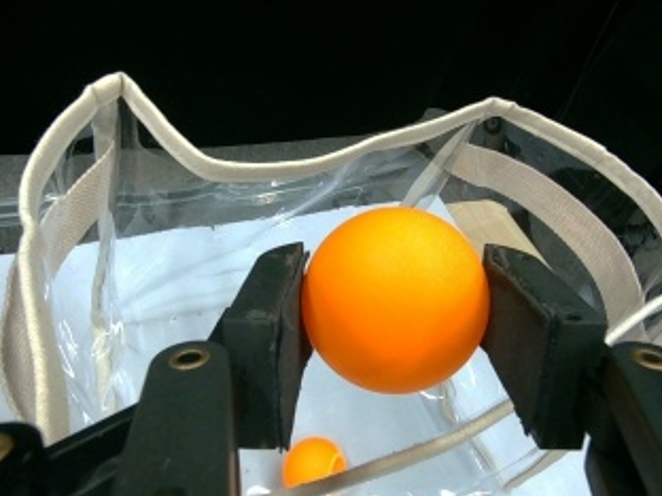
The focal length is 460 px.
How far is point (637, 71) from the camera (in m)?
1.176
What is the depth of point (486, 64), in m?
1.278
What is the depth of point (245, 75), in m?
1.077
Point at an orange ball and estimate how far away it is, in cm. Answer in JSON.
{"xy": [315, 461], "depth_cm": 27.7}
